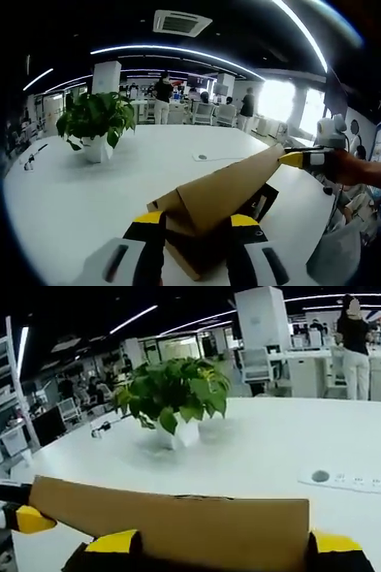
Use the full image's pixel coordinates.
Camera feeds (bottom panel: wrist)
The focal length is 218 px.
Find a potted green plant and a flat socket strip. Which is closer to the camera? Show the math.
Potted green plant: pixel (171, 397), depth ≈ 59.2 cm
Flat socket strip: pixel (362, 479), depth ≈ 38.7 cm
Comparison: 38.7 < 59.2
Answer: flat socket strip
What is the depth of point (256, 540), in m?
0.096
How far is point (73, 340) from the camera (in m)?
4.635
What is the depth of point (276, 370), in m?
3.360
